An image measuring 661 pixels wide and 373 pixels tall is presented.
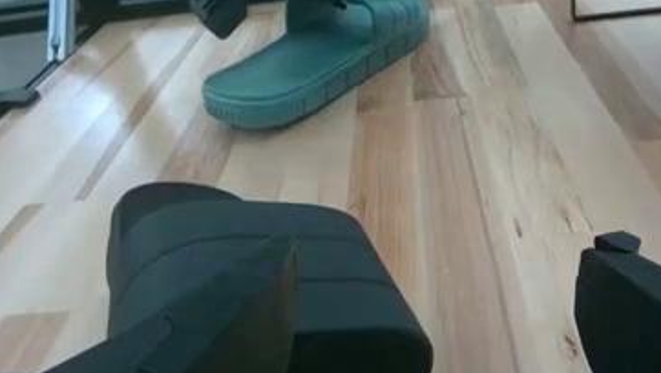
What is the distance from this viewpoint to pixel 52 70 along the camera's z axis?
627 millimetres

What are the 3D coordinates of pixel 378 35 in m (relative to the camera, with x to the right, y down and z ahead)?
(0.041, -0.125, 0.486)

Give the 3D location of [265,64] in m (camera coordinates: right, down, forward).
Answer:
(-0.051, -0.097, 0.475)

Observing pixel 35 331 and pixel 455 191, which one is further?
pixel 455 191

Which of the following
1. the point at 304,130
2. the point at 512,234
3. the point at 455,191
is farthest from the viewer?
the point at 304,130

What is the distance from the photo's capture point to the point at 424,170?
370 mm

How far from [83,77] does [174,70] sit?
0.094 meters

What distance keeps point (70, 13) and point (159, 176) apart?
1.139 ft

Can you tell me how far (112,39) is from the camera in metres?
0.684

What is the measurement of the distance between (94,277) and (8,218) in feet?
0.347

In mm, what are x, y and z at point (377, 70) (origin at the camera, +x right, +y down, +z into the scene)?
(40, -97, 489)

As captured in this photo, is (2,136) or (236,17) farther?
(2,136)

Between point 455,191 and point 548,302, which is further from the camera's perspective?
point 455,191

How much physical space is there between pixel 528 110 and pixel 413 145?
0.090 meters

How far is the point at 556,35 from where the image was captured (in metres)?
0.504

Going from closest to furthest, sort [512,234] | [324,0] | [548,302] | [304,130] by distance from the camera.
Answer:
1. [548,302]
2. [512,234]
3. [304,130]
4. [324,0]

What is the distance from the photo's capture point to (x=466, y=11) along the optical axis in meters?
0.581

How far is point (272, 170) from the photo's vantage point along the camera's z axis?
39.9 centimetres

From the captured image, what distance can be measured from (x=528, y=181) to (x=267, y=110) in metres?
0.182

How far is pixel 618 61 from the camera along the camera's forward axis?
17.61 inches

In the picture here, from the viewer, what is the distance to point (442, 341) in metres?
0.262

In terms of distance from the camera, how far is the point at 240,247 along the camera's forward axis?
0.638ft

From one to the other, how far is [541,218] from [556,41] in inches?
9.63
